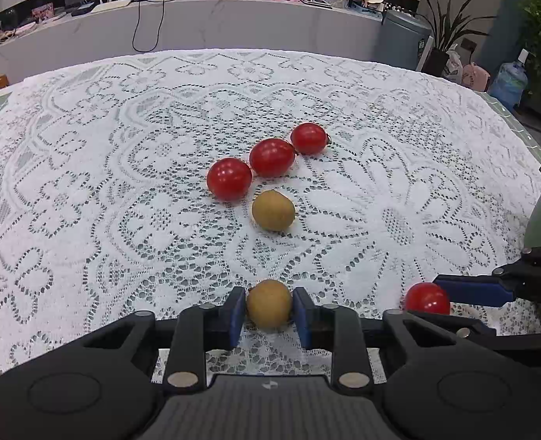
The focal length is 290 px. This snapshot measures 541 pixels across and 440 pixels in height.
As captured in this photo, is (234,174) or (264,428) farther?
(234,174)

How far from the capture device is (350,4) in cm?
129.1

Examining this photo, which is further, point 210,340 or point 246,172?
point 246,172

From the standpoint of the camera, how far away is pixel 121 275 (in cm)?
16.5

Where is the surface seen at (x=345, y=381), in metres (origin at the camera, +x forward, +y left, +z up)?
(0.060, -0.018, -0.038)

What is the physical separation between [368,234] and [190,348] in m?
0.166

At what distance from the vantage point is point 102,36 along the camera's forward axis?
103.6 centimetres

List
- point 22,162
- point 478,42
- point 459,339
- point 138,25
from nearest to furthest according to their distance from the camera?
point 459,339, point 22,162, point 138,25, point 478,42

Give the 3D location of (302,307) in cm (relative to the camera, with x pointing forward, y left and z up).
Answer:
(12.1, -1.4, -3.7)

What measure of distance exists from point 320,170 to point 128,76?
28.1 cm

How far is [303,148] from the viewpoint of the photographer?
0.805 ft

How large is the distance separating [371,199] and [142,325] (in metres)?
0.199

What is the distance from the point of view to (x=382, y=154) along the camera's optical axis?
27.3cm

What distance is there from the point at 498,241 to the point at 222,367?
275 millimetres

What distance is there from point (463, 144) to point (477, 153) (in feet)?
0.083

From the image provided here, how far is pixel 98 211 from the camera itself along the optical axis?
19.1cm

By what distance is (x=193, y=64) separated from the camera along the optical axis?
348 mm

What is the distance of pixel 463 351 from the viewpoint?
6.1cm

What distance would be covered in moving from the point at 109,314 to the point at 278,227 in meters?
0.121

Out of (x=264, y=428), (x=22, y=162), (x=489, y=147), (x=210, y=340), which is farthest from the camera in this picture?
(x=489, y=147)

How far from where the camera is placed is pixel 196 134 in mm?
255

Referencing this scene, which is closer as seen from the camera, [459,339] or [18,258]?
[459,339]

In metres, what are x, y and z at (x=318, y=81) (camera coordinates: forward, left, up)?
(0.353, -0.063, 0.183)
